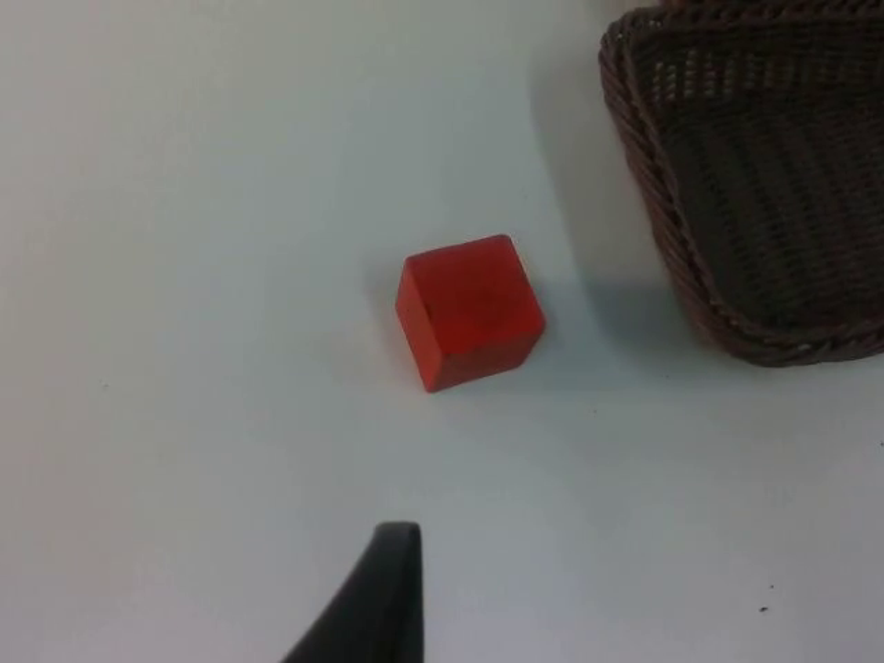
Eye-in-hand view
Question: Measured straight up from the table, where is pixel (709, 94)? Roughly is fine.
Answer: 1in

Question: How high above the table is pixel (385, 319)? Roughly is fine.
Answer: 0in

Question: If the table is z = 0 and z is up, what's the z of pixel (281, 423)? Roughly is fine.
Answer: 0in

